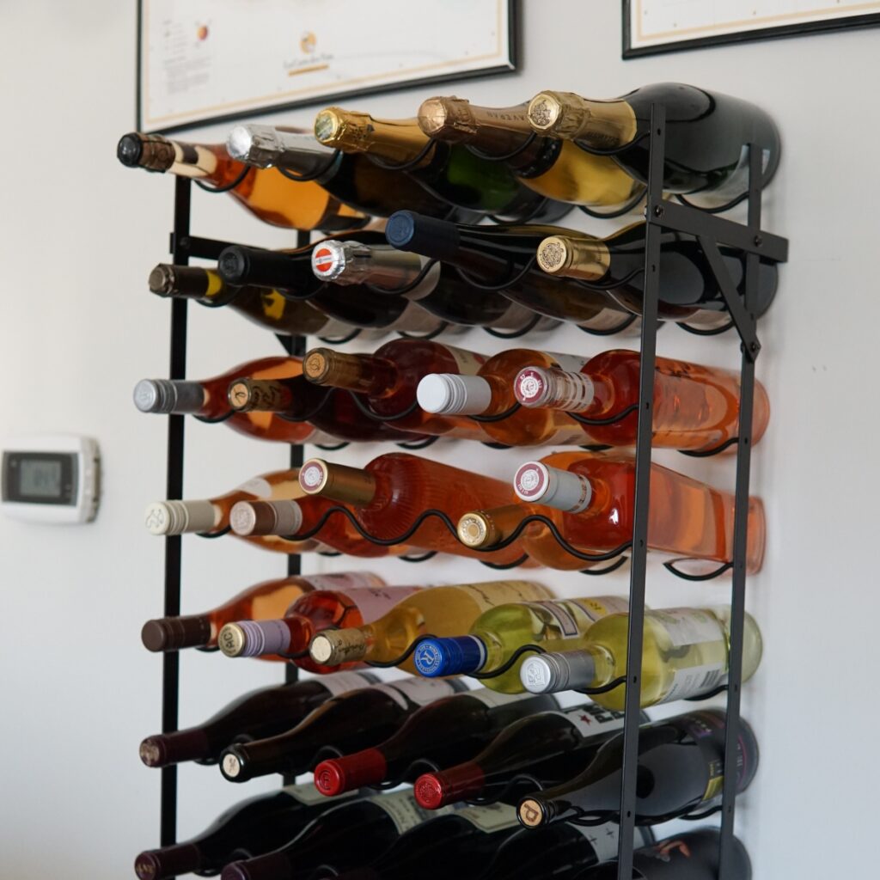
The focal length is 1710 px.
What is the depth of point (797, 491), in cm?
167.7
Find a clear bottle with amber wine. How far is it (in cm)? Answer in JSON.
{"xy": [675, 399], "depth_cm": 157.4}
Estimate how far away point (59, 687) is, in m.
2.328
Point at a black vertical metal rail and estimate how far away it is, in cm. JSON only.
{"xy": [175, 493], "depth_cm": 179.7}
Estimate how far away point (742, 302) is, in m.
1.587
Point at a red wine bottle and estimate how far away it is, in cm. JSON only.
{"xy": [334, 728], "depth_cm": 171.7}
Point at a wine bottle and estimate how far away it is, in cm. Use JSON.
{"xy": [687, 139], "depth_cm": 155.2}
